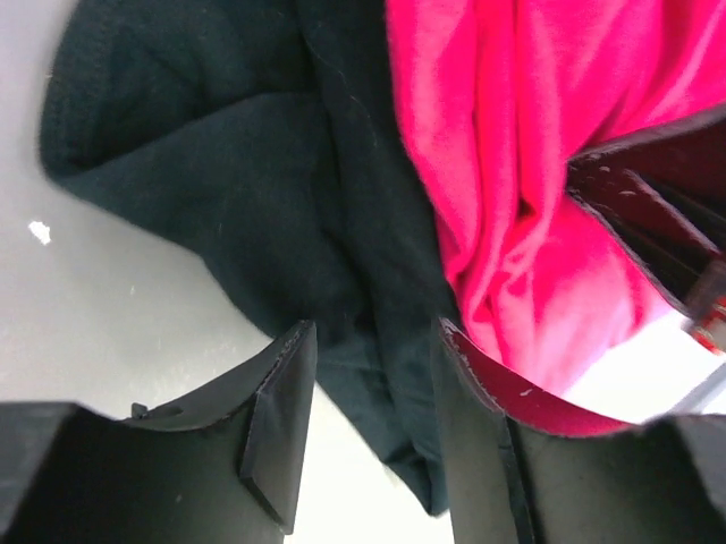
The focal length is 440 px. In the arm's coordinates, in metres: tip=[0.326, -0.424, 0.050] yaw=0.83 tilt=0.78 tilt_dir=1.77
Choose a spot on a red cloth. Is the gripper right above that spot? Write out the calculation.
Red cloth: pixel (507, 85)
Spot straight below the gripper: (348, 314)
Gap right in the image ≈ 0.035 m
Gap up in the image ≈ 0.076 m
Image right, in the arm's axes = (cos(yaw), sin(yaw)) = (cos(0.83), sin(0.83)) = (0.675, 0.738)
Image up, in the arm's axes = (-sin(yaw), cos(yaw)) = (-0.738, 0.675)
Move = gap right * image right + gap up * image up = 0.035 * (0.675, 0.738) + 0.076 * (-0.738, 0.675) = (-0.032, 0.077) m
New position = tip + move = (0.326, -0.424) + (-0.032, 0.077) = (0.294, -0.347) m
Distance to move = sqrt((-0.032)^2 + 0.077^2) = 0.083 m
Lined up (within 0.02 m)? 0.083 >= 0.02, so no
